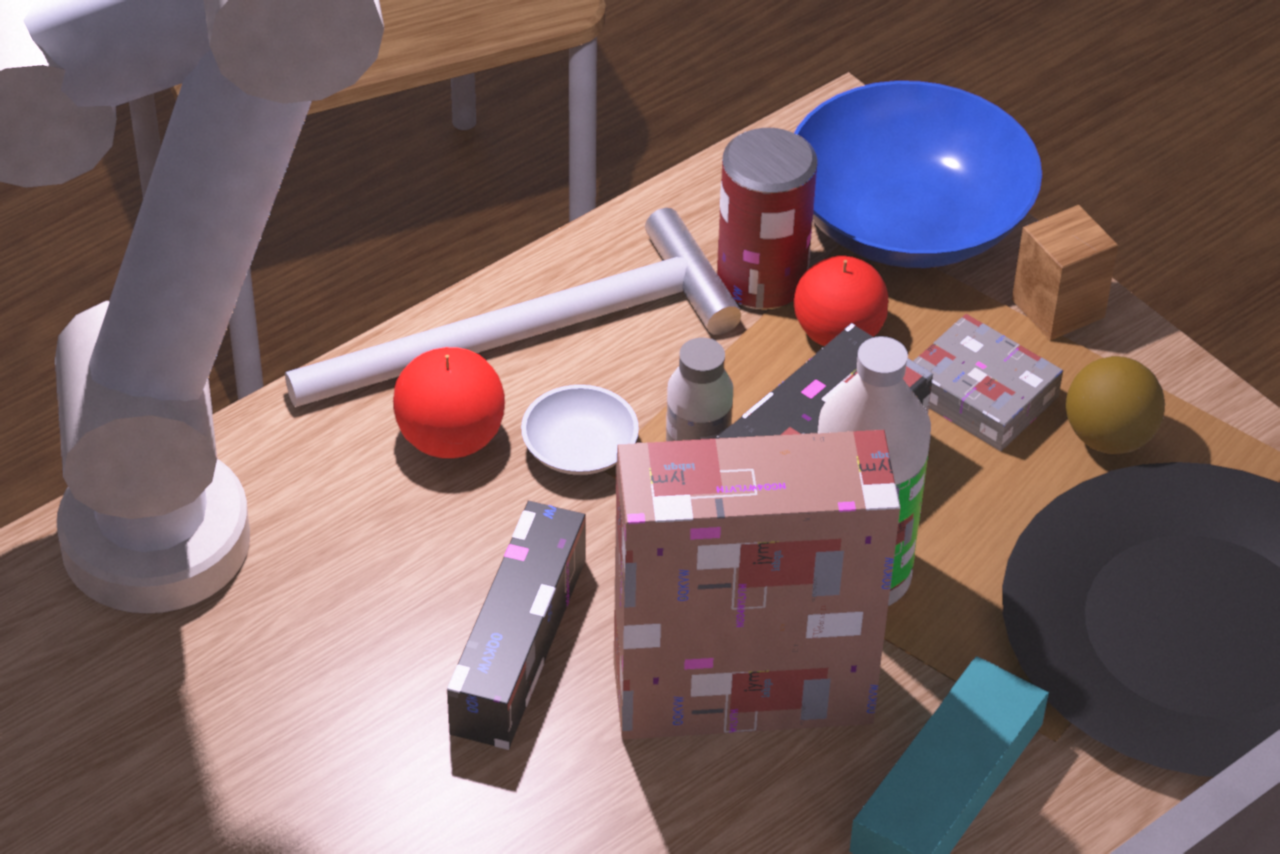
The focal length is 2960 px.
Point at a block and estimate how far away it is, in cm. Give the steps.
Location: (1064, 272)
Endpoints: (1054, 338), (1075, 206)
Span in pixels = √((1075 - 1054)² + (338 - 206)²) = 134 px
Physical span ≈ 9.4 cm
Depth = focal length × physical span / span in pixels = 2960 × 9.4 / 134 = 207.6 cm
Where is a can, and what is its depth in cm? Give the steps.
Location: (766, 216)
Endpoints: (758, 308), (772, 128)
Span in pixels = √((772 - 758)² + (308 - 128)²) = 181 px
Physical span ≈ 13.2 cm
Depth = focal length × physical span / span in pixels = 2960 × 13.2 / 181 = 215.9 cm
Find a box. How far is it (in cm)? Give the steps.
Location: (988, 381)
Endpoints: (927, 348), (1038, 415)
Span in pixels = √((1038 - 927)² + (415 - 348)²) = 130 px
Physical span ≈ 9.0 cm
Depth = focal length × physical span / span in pixels = 2960 × 9.0 / 130 = 204.9 cm
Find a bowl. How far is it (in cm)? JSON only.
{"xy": [919, 172], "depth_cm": 221.3}
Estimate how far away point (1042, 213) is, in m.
3.441
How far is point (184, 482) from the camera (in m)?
1.850
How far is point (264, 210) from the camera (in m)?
1.731
